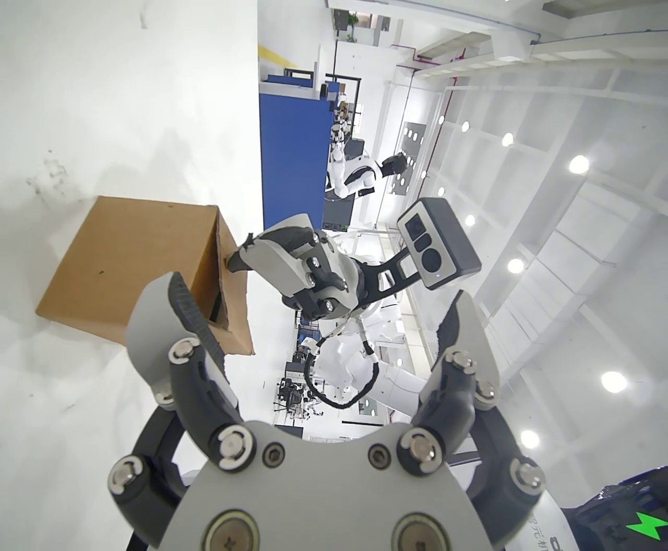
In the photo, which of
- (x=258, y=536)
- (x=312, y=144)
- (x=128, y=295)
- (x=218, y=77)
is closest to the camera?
(x=258, y=536)

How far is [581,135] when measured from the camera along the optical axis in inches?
140.34

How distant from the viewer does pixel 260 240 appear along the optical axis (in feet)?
0.47

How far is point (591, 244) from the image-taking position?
11.519ft

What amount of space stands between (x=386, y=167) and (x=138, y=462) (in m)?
2.52

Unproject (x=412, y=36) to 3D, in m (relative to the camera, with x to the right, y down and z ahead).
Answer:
(2.017, -5.677, 5.405)

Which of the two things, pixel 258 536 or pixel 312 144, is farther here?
pixel 312 144

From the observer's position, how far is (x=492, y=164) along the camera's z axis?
5.03 metres

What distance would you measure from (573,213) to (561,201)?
32.3cm

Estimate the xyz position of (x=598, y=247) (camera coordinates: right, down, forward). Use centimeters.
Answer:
(405.3, -51.6, 341.7)

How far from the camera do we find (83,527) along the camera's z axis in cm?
15.5

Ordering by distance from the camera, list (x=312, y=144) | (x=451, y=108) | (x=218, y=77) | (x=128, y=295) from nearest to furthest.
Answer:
(x=128, y=295)
(x=218, y=77)
(x=312, y=144)
(x=451, y=108)

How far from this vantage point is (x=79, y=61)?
0.398ft

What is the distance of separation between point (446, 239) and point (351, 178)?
2207 mm

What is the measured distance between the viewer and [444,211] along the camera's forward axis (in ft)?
0.63

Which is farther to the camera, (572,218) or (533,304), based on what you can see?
(533,304)

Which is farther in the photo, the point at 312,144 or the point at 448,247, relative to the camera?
the point at 312,144

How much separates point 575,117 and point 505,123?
1397 mm

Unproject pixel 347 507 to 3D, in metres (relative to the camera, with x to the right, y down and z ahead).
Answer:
(0.005, 0.046, 0.049)

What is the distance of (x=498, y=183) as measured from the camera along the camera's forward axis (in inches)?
191.96

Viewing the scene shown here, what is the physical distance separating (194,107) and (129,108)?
0.318 ft

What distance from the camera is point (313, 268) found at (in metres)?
0.18

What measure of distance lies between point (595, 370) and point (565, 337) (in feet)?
2.18
